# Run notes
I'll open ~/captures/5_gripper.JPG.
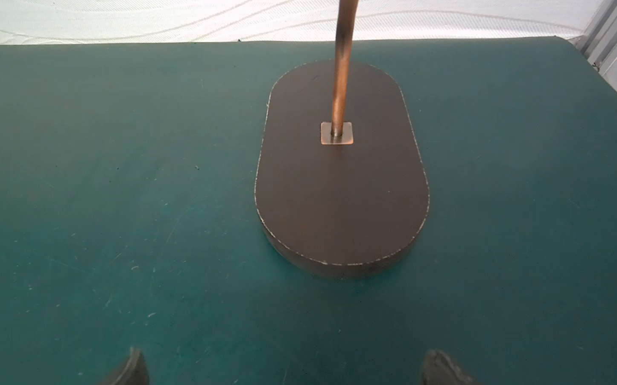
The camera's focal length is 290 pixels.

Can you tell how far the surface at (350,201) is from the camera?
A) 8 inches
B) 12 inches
A) 8 inches
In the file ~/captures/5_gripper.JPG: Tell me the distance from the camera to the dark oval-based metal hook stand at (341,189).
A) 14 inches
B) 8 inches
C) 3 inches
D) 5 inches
B) 8 inches
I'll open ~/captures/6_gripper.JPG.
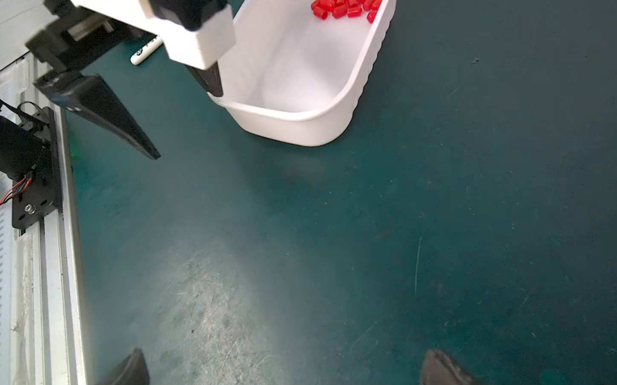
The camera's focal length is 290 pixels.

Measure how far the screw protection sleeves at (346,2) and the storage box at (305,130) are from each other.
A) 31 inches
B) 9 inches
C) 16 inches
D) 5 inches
B) 9 inches
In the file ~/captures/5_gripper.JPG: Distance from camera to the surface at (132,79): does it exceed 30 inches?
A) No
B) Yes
A) No
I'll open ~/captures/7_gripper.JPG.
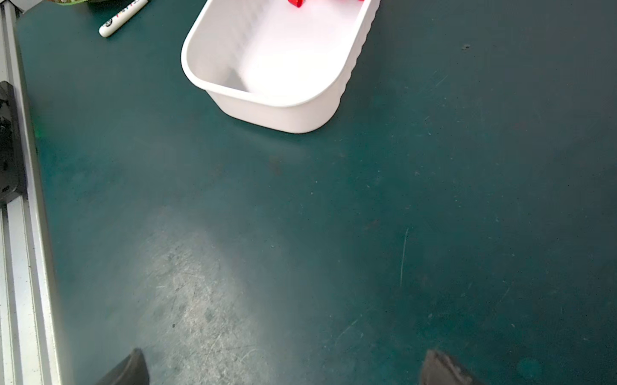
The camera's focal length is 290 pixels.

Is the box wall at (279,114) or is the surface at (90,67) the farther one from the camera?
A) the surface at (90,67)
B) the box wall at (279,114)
A) the surface at (90,67)
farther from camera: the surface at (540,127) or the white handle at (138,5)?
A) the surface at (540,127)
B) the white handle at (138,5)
B) the white handle at (138,5)
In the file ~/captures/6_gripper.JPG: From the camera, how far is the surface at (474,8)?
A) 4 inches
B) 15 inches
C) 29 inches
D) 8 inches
B) 15 inches
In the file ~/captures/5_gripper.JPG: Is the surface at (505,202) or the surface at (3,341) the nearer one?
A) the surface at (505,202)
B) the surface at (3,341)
B) the surface at (3,341)
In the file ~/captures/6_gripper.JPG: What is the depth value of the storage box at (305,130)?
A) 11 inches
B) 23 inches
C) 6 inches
A) 11 inches
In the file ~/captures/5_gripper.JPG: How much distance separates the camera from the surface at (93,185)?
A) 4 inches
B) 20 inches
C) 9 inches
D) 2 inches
C) 9 inches
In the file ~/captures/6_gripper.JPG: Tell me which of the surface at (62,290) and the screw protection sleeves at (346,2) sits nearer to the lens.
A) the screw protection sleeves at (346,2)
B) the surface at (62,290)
B) the surface at (62,290)
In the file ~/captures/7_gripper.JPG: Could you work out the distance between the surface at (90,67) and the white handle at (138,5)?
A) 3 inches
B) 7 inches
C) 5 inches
C) 5 inches
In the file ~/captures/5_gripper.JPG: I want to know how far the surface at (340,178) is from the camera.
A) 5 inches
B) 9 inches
B) 9 inches
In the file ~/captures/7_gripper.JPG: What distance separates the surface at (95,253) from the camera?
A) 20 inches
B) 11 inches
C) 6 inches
B) 11 inches
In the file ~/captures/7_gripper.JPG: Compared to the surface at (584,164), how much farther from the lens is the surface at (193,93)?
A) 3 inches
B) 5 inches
A) 3 inches
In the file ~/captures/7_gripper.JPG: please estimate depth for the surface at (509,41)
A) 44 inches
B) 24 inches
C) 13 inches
C) 13 inches
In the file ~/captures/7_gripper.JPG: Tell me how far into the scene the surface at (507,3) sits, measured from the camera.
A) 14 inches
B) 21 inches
A) 14 inches
